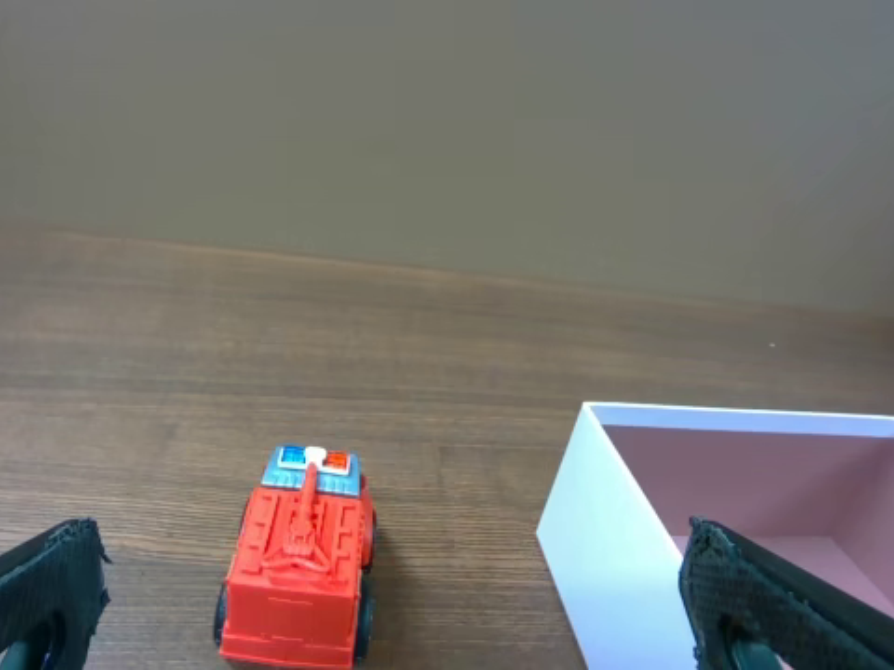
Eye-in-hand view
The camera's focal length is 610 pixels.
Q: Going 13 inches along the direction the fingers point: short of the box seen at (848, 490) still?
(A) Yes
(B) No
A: (B)
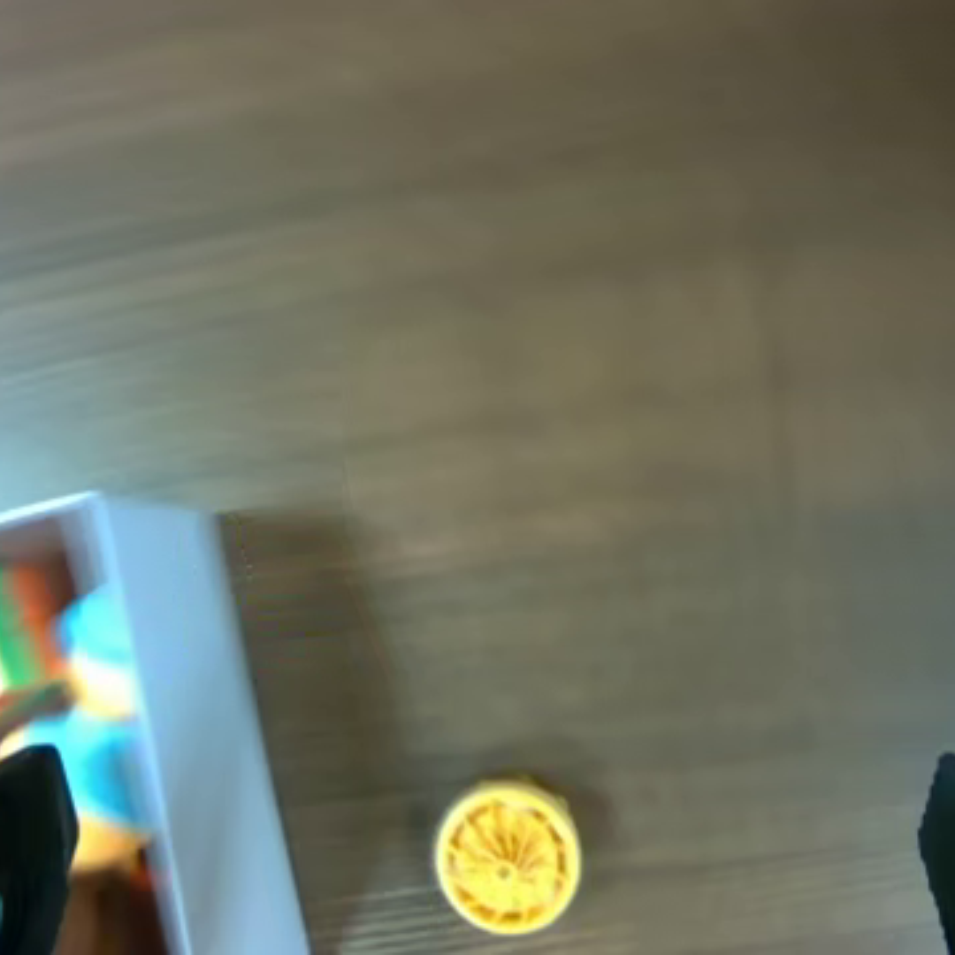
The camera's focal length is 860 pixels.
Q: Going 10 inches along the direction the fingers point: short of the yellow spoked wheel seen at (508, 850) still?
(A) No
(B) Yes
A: (A)
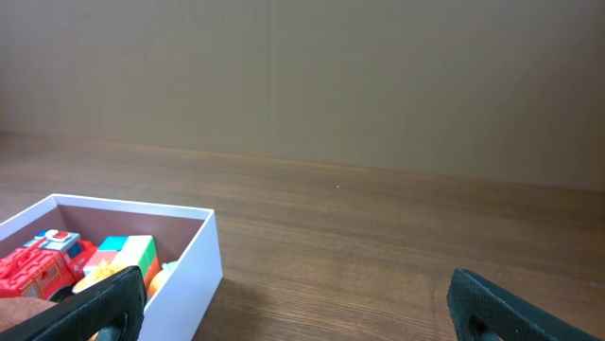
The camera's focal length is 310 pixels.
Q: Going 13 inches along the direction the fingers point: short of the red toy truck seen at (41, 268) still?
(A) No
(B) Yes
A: (A)
